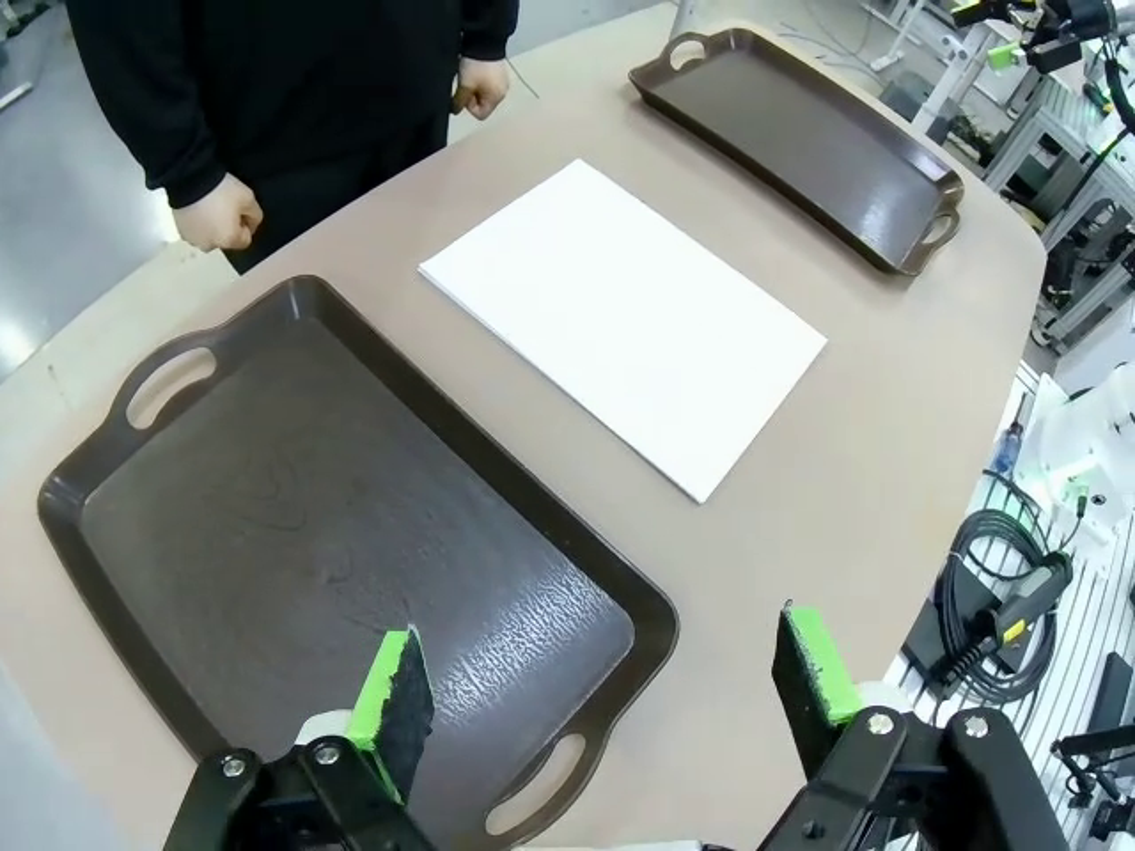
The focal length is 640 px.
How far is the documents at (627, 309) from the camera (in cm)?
56.2
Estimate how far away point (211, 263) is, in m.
1.556
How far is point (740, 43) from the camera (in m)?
0.757
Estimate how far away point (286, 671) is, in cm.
35.0
